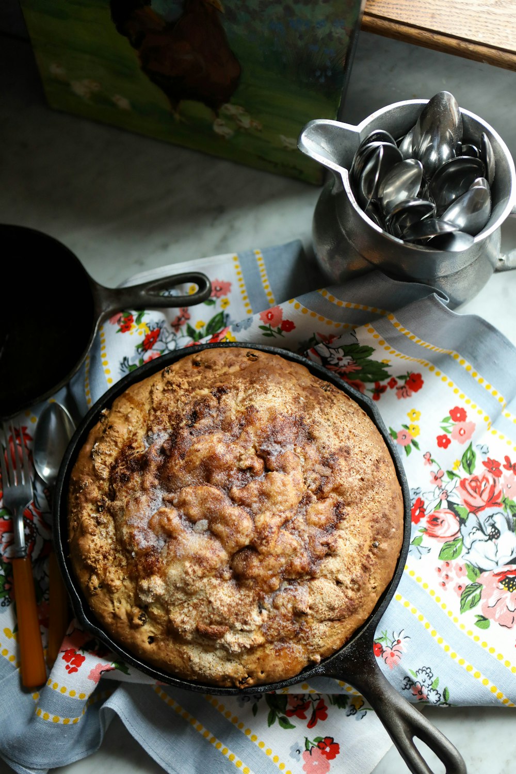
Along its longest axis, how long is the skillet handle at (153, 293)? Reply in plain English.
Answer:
It's about 87 millimeters long.
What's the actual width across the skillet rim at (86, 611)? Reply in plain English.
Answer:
Just about 247 millimeters.
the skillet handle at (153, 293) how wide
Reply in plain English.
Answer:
23 millimeters wide.
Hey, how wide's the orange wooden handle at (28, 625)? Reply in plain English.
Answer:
About 15 millimeters across.
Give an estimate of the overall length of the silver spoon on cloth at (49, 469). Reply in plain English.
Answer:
203 millimeters.
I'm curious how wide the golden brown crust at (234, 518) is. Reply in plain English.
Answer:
Around 226 millimeters, I'd say.
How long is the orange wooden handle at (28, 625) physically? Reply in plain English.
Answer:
Roughly 95 millimeters.
